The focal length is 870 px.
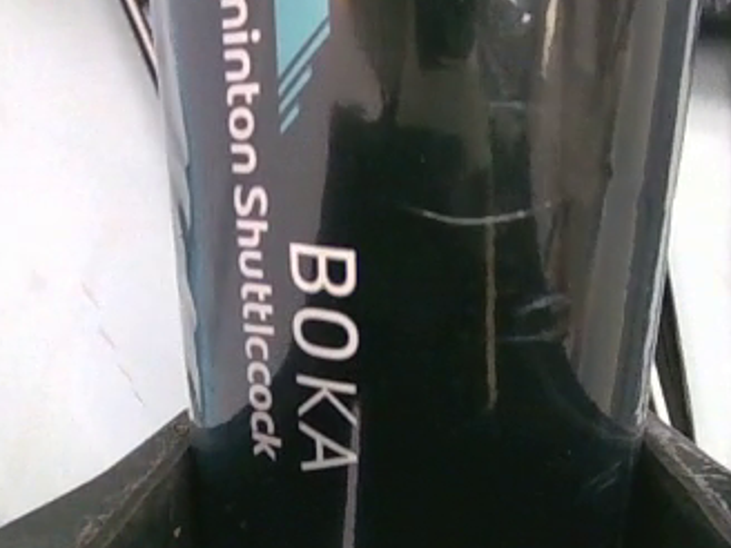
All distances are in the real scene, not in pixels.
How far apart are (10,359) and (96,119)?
0.099 m

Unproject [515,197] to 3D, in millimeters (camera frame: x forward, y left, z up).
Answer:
(93, -16, 8)

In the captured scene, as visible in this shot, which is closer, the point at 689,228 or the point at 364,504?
the point at 364,504

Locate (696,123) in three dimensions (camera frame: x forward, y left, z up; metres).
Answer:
(0.277, -0.107, 0.049)

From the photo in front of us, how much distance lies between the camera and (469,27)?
3.43 inches

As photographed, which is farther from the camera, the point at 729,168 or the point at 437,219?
the point at 729,168

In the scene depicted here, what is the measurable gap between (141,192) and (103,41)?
6.4cm

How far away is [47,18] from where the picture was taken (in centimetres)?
36.3

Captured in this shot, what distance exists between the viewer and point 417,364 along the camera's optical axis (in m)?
0.097

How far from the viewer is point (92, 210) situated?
345mm

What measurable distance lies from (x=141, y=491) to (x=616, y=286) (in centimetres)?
6.1

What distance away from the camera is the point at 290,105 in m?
0.093

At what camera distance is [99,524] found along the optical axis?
0.094 metres

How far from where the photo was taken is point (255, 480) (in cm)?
11.1

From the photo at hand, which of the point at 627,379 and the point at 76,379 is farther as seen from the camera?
the point at 76,379

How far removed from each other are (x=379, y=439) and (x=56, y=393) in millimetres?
267

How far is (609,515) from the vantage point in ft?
0.365

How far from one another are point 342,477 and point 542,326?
0.098 feet

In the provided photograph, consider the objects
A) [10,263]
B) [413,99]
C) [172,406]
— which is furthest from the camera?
[10,263]

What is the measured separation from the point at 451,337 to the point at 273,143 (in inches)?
1.13

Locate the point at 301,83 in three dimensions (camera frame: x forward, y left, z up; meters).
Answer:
(0.092, 0.006, 0.020)

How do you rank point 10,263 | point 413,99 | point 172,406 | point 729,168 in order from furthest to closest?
point 10,263 → point 172,406 → point 729,168 → point 413,99

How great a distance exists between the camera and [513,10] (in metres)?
0.087
